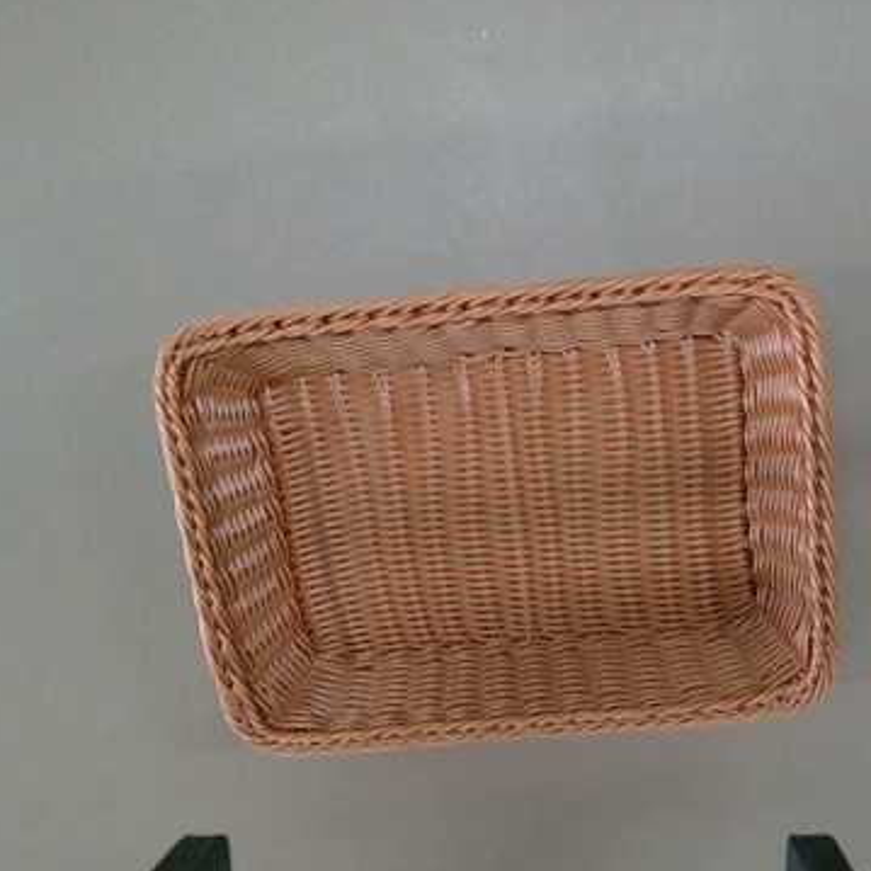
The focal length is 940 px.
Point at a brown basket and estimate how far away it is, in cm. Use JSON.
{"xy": [501, 513], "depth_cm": 54.8}
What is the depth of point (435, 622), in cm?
56.4
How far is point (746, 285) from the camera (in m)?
0.463
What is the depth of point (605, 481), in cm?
54.4
